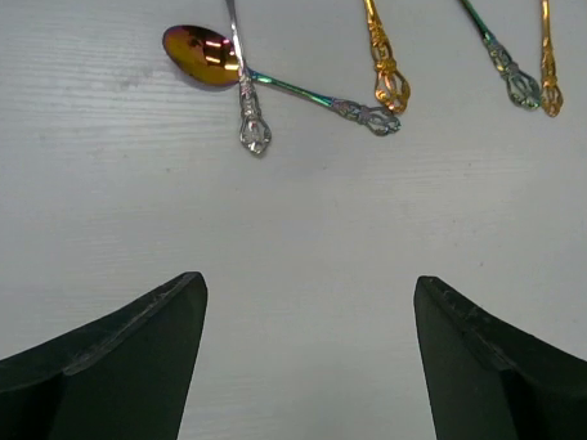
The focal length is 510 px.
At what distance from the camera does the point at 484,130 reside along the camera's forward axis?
362 mm

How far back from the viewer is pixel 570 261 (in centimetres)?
37.1

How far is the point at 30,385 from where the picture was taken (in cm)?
7.0

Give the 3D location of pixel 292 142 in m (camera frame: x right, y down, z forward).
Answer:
(0.000, -0.052, 0.339)

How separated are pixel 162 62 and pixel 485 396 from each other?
0.982ft

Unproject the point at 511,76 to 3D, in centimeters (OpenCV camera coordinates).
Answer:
(16.3, -10.7, 36.6)

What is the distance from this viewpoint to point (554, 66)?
37.1 cm

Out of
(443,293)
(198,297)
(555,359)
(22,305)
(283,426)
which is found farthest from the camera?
(283,426)

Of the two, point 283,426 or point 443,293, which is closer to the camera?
point 443,293

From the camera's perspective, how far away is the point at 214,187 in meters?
0.331

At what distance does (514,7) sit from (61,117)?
0.327m

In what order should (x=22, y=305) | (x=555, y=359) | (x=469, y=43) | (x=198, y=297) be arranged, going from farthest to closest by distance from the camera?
(x=469, y=43), (x=22, y=305), (x=198, y=297), (x=555, y=359)

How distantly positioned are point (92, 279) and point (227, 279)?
0.270 ft

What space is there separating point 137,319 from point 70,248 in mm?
235

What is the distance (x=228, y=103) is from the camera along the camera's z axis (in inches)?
13.11

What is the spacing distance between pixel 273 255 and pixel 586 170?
0.252 metres

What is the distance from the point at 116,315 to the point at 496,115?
331 mm

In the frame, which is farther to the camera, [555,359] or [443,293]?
[443,293]

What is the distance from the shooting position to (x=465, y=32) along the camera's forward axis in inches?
14.21

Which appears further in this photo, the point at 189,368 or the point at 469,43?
the point at 469,43

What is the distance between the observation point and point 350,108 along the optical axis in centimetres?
34.5

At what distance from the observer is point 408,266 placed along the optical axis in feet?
1.151

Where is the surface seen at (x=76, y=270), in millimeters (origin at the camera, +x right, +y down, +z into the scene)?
(-133, 31, 317)
